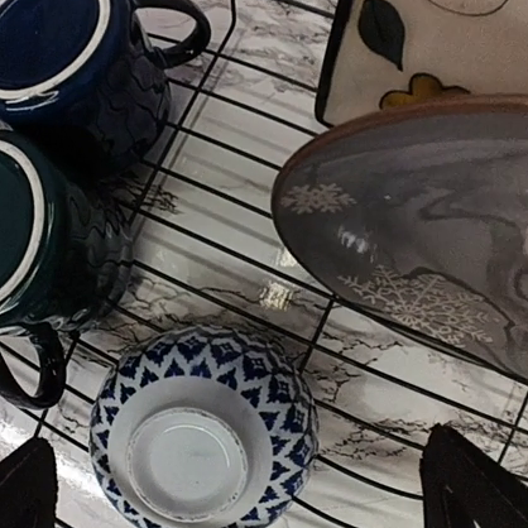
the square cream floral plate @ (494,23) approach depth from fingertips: 9.8 cm
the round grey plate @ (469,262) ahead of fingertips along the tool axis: 6.5 cm
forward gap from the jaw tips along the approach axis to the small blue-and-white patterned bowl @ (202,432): 4.7 cm
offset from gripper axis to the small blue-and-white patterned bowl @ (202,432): left: 1.2 cm / down: 4.4 cm
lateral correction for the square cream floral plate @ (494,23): right
